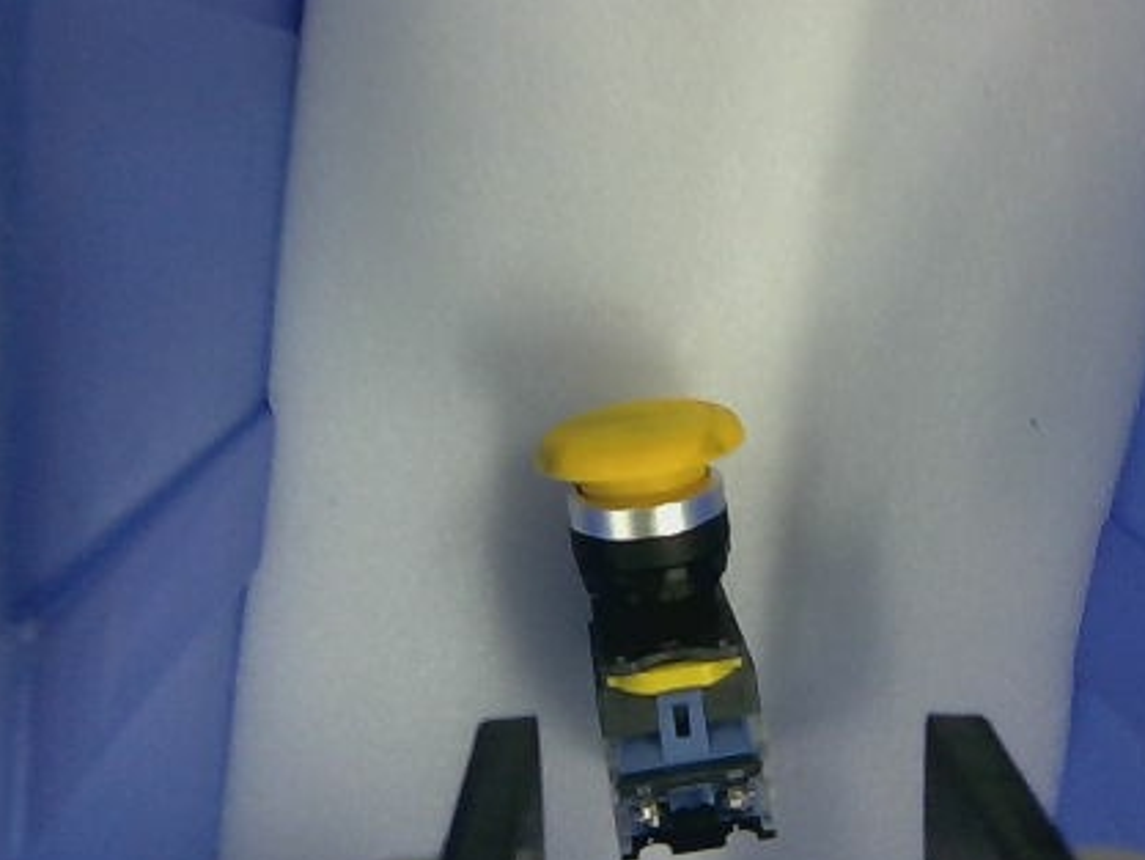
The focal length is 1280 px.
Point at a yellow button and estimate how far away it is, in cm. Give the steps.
Location: (641, 451)
Opposite edges: (539, 451), (729, 451)
Apparent size = 729 - 539 = 190 px
Actual size ≈ 3.4 cm
Distance from the camera = focal length × actual size / apparent size = 1280 × 3.4 / 190 = 22.9 cm
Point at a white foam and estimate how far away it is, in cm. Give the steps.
Location: (756, 78)
Opposite edges: (280, 310), (1125, 434)
Apparent size = √((1125 - 280)² + (434 - 310)²) = 854 px
Actual size ≈ 17.1 cm
Distance from the camera = focal length × actual size / apparent size = 1280 × 17.1 / 854 = 25.6 cm
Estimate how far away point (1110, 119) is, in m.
0.248
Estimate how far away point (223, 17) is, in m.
0.192
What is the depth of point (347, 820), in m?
0.266
